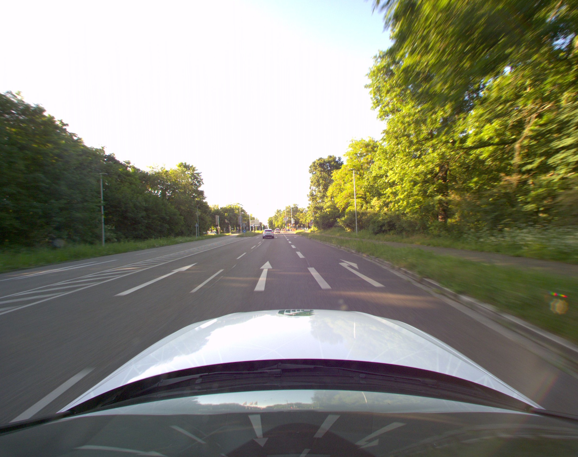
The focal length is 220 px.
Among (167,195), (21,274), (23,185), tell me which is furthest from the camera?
(167,195)

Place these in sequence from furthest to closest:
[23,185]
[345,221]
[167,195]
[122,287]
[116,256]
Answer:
[167,195] > [345,221] > [23,185] > [116,256] > [122,287]

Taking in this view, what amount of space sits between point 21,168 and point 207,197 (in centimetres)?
5269

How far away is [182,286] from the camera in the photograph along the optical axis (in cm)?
598

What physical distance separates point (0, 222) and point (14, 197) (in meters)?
2.30

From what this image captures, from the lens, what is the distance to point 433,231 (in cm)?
1511

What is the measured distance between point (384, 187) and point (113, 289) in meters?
18.8

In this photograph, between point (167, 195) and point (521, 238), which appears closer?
point (521, 238)

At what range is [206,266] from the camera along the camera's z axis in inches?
370

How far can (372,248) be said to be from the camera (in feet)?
37.6

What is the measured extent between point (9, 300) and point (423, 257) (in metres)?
11.5

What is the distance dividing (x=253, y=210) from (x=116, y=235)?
48.3 m

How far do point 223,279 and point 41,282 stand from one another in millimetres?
6454

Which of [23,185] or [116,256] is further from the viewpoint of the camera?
[23,185]

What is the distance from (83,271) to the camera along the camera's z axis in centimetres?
916

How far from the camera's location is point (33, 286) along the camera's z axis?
6537 mm

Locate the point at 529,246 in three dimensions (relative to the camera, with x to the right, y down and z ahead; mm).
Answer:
(8740, 711, 7991)

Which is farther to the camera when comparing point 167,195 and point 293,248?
point 167,195

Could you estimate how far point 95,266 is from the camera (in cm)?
1073

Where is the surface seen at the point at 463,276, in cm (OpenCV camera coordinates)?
(382, 108, 486)

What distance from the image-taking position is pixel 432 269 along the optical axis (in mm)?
5844

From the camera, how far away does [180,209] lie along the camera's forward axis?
50.2m

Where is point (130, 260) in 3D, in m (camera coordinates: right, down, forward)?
(-9.56, 1.93, 12.71)
